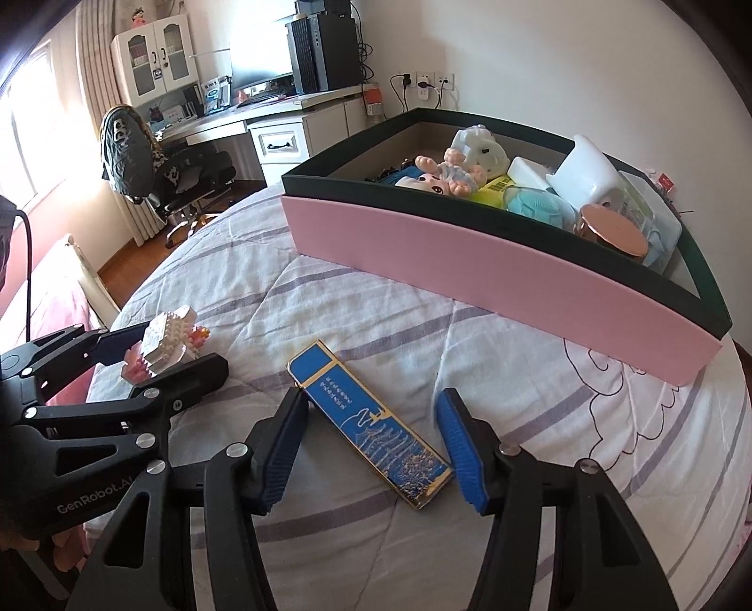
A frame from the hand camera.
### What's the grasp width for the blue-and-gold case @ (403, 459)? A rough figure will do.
Approximately 0.02 m

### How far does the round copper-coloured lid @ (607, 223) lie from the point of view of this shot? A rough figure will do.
Approximately 0.11 m

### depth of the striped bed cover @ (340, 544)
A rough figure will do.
Approximately 0.08 m

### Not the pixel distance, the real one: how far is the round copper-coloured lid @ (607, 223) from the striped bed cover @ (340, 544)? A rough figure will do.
Approximately 0.19 m

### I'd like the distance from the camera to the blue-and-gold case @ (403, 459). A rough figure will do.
Approximately 0.09 m

